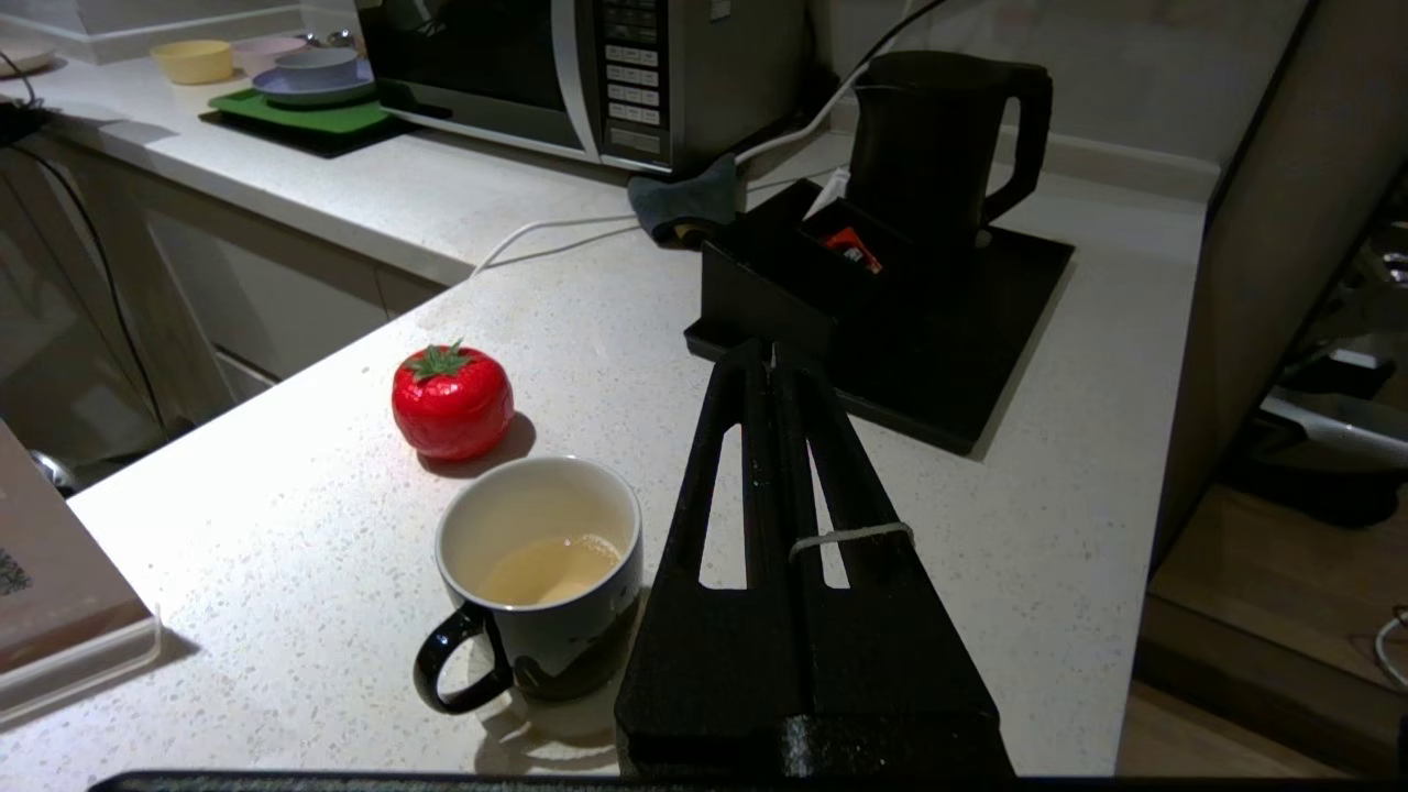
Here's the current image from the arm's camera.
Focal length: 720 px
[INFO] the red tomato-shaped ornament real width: 74 mm
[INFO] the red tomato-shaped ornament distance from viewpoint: 449 mm
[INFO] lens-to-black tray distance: 628 mm
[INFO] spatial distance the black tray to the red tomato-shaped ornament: 451 mm
